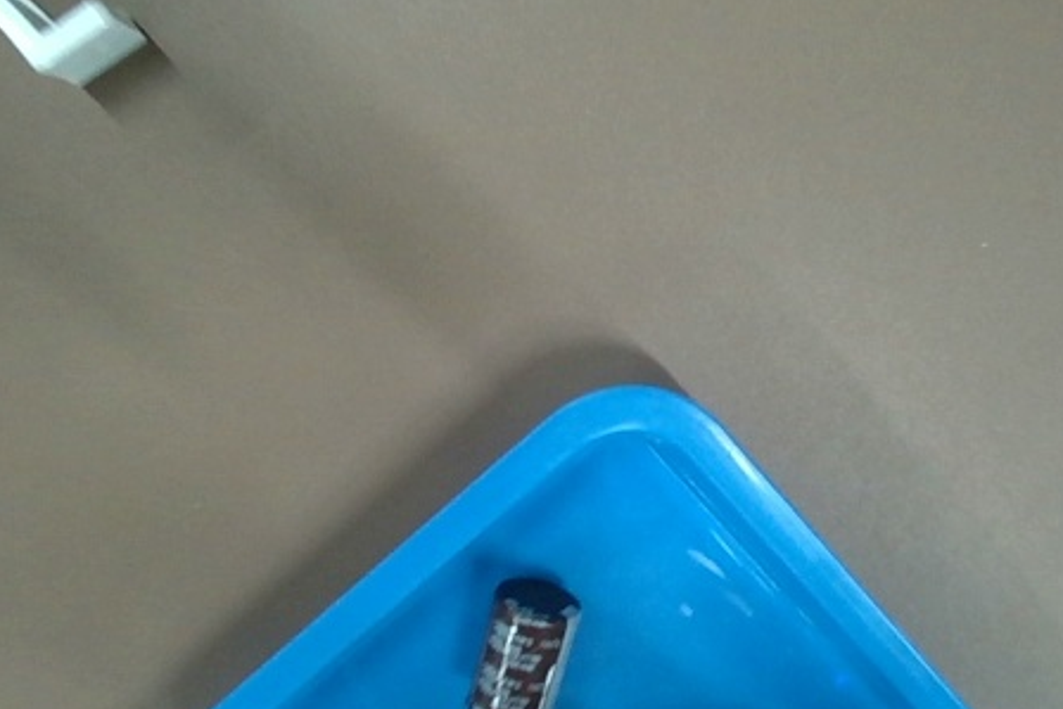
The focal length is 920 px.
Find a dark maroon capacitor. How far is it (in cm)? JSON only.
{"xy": [532, 620], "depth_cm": 29.3}
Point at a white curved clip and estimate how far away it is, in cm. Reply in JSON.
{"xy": [74, 46], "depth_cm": 24.3}
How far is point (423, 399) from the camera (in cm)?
30.1
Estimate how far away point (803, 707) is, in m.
0.341
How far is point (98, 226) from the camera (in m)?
0.280
